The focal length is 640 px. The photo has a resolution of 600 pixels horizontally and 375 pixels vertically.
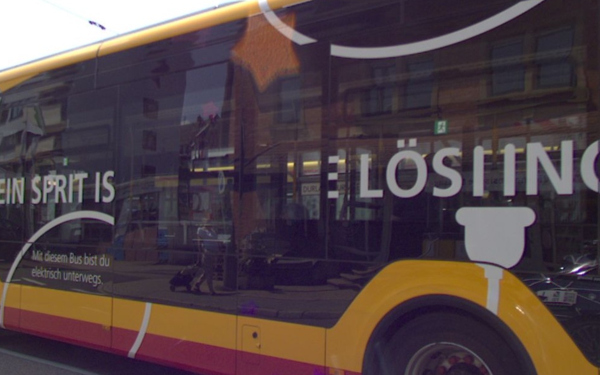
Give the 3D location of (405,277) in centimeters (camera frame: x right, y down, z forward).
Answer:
(63, 54, 399)

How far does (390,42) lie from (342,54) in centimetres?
34

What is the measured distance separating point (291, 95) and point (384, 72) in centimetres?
116

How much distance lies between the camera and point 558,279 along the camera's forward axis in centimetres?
359

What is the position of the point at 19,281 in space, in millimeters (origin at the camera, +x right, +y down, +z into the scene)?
(-3028, 988, 6563)

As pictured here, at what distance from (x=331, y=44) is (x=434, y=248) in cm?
157

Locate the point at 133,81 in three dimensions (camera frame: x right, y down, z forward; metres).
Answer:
(-1.53, -0.95, 5.73)

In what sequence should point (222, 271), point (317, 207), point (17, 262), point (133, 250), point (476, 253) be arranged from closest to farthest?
point (476, 253), point (222, 271), point (317, 207), point (133, 250), point (17, 262)

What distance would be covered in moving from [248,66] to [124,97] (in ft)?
4.78

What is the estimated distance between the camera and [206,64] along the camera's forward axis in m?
5.11

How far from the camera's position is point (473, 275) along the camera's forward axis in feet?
12.5

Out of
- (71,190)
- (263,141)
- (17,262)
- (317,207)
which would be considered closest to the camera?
(317,207)

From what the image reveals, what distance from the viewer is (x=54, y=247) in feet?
20.9

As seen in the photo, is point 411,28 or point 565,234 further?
point 411,28

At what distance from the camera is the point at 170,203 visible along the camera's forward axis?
8.78m

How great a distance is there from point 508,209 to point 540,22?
104 centimetres

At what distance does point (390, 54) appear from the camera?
4.27 metres

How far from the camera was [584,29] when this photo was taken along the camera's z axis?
3.70 meters

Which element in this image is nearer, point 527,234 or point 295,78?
point 527,234

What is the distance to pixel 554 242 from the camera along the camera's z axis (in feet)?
11.9

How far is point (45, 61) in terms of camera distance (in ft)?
21.6

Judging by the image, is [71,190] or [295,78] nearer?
[295,78]

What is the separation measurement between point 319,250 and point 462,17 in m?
1.72
